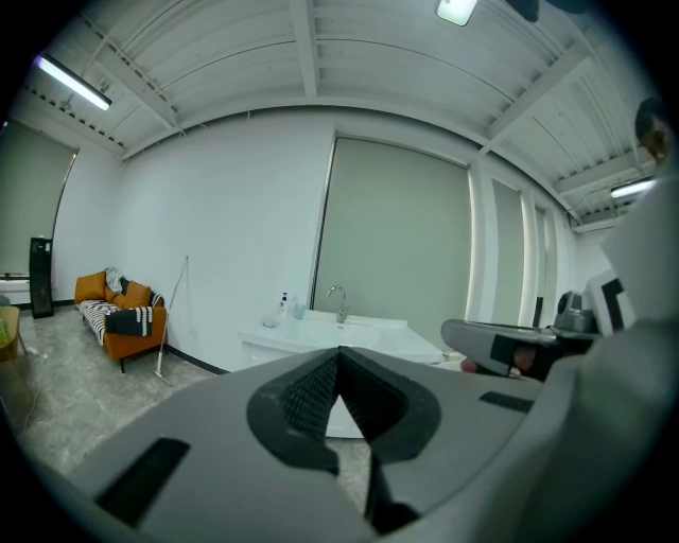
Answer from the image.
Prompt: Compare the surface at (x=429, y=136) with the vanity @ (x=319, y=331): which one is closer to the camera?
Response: The vanity @ (x=319, y=331) is the nearer one.

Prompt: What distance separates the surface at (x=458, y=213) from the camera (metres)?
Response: Maybe 1.370 metres.

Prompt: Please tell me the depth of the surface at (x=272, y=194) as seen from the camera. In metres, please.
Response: The depth is 1.175 metres.

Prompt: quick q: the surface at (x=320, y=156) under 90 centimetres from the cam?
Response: no

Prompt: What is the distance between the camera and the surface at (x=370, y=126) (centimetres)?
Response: Roughly 121.4 centimetres.

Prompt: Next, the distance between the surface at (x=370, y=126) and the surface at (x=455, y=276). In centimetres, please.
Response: Close to 167.4 centimetres.

